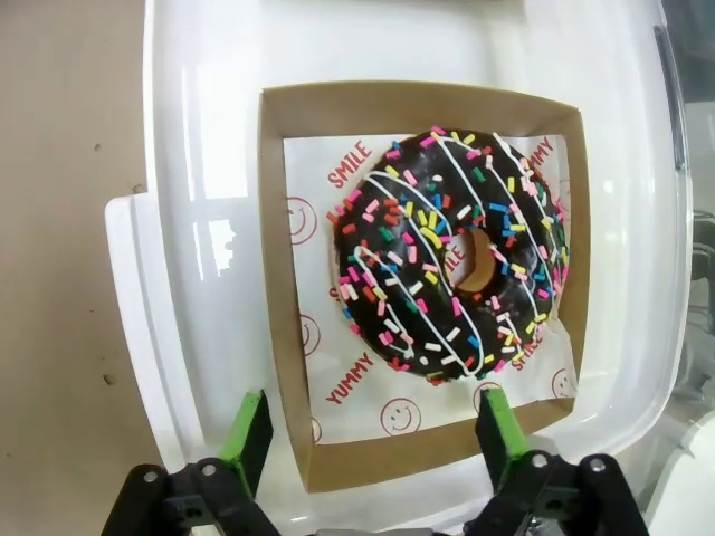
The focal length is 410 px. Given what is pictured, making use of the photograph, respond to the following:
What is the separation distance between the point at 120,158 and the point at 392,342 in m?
0.117

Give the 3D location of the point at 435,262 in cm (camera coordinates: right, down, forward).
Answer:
(2.8, -0.6, 13.3)

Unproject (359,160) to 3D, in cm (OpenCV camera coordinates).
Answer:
(0.3, -4.5, 14.8)

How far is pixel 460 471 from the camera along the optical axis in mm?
179

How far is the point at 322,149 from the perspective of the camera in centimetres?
14.5

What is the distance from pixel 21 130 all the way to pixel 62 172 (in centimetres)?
3.0

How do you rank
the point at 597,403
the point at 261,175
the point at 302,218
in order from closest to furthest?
the point at 261,175
the point at 302,218
the point at 597,403

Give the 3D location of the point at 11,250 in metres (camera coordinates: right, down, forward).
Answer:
(-0.135, -0.012, 0.121)

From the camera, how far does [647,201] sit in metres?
0.177

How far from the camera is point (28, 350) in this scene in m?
0.127

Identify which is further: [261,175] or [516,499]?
[261,175]

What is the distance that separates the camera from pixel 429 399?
0.167m

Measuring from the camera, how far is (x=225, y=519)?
0.265 feet

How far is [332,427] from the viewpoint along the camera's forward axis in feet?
0.529

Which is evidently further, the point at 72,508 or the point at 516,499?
the point at 72,508

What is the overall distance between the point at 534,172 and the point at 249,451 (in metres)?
0.141

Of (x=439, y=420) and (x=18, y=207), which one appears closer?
(x=18, y=207)

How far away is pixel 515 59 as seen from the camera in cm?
15.3

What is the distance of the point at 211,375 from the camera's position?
0.497ft

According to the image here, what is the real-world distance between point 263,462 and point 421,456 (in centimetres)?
6.7

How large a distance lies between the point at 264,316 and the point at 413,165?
0.078 metres

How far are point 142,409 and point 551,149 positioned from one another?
0.204m

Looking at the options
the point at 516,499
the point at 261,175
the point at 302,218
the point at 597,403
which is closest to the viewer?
the point at 516,499
